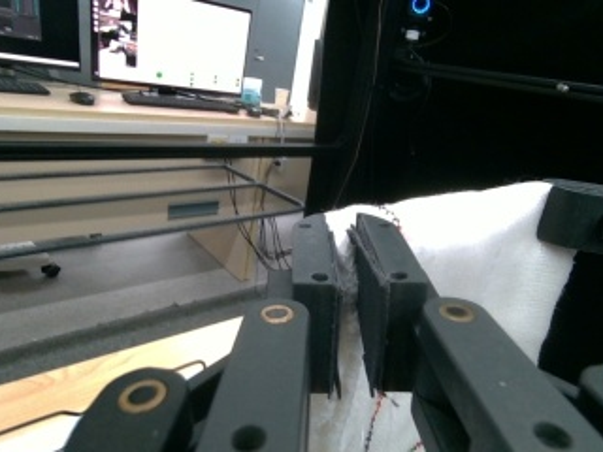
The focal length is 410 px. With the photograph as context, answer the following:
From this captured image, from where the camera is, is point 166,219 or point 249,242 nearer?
point 166,219

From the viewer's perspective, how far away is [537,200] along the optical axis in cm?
17.2

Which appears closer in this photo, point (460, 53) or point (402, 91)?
point (460, 53)

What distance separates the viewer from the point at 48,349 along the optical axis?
4.266ft

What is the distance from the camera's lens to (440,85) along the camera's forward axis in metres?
1.408

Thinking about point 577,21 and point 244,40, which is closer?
point 577,21

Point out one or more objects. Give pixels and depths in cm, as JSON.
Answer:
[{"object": "cloth", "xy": [473, 234], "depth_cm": 16.1}]

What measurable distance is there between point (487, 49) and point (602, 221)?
1300mm

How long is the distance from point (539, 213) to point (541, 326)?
5.1 cm

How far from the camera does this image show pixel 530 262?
0.578ft

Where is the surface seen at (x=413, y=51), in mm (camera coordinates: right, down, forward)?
(388, -604, 1415)

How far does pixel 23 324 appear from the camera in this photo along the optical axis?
4.522ft

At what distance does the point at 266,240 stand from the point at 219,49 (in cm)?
84.2

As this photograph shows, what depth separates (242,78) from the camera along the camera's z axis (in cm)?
181.9

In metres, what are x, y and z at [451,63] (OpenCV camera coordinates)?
(0.496, -0.542, 1.355)

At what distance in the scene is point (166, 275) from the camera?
5.945 ft

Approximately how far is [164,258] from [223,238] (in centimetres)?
29.8

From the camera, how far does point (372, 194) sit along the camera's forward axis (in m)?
1.623
